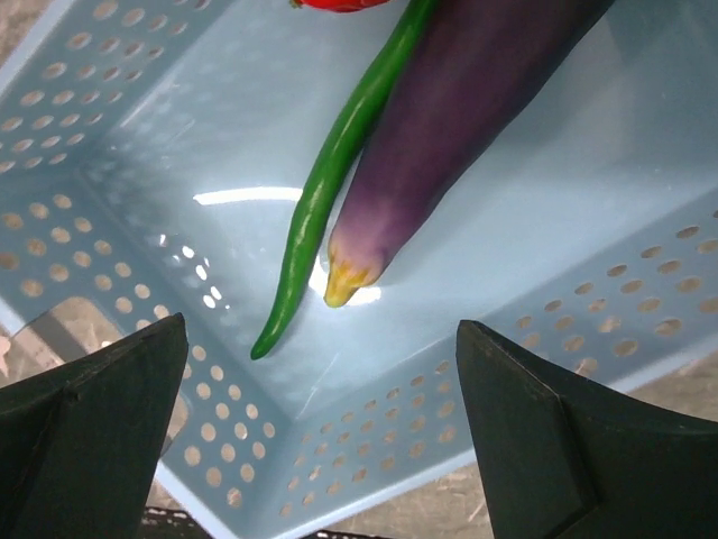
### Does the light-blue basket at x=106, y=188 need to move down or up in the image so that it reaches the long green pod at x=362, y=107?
Up.

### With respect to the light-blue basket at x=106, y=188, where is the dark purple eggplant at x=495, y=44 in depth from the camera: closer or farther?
Closer.

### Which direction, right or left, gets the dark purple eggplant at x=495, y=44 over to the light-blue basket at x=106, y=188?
Left.

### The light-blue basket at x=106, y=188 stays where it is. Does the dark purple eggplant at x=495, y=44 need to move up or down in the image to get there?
Down.

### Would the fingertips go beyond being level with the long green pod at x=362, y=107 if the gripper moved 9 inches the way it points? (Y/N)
Y.

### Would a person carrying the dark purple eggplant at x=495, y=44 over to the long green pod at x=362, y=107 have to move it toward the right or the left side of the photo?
Left.

